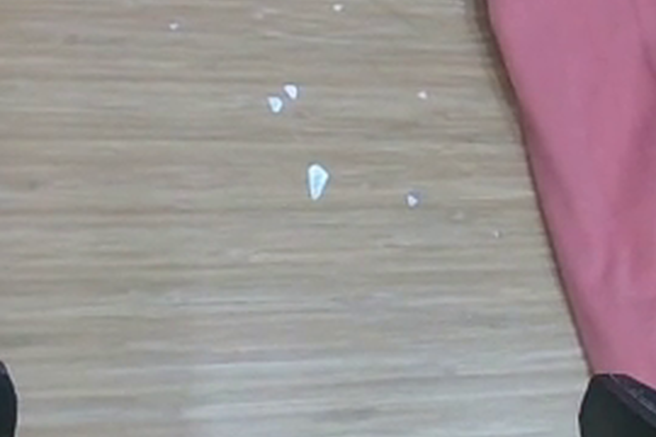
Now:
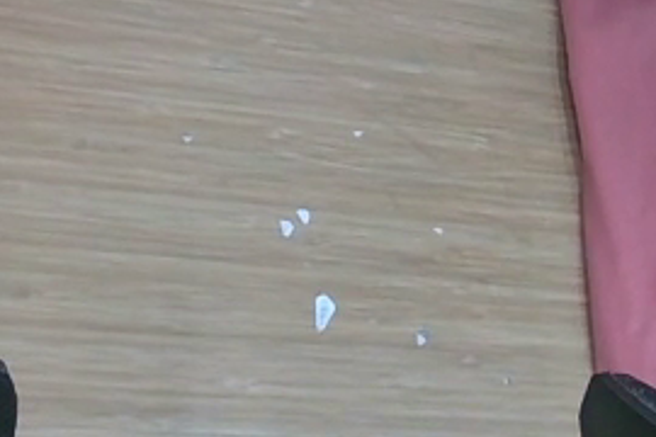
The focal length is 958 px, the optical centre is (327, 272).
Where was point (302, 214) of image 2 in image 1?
[290, 90]
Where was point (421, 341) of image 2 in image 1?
[412, 201]
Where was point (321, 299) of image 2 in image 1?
[314, 169]
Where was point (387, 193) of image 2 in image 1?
[370, 62]
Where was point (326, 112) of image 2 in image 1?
out of view
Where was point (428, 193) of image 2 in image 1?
[410, 59]
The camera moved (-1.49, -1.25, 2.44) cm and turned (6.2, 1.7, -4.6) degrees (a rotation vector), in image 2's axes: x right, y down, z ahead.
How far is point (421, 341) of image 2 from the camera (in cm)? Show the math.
Same point in image 1: (412, 201)
Lens distortion: small
Without the rotation = (412, 201) rotated by (-6.2, -1.7, 4.6) degrees = (385, 311)
Parallax in x = 385 − 421 = -36 px
Pixels from centre = 385 − 327 = 58 px
Depth = (focal length × move right − pixels from centre × move ahead) / parallax = (958 × (-1.49) − 58 × 2.44) / (-36) = (-1427.42 − 141.52) / (-36) = -1568.94 / (-36) = 43.6 cm
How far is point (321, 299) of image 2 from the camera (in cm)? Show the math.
Same point in image 1: (314, 169)
Lens distortion: small
Without the rotation = (314, 169) rotated by (-6.2, -1.7, 4.6) degrees = (290, 271)
Parallax in x = 290 − 321 = -31 px
Pixels from centre = 290 − 327 = -37 px
Depth = (focal length × move right − pixels from centre × move ahead) / parallax = (958 × (-1.49) − (-37) × 2.44) / (-31) = (-1427.42 − (-90.28)) / (-31) = -1337.14 / (-31) = 43.1 cm
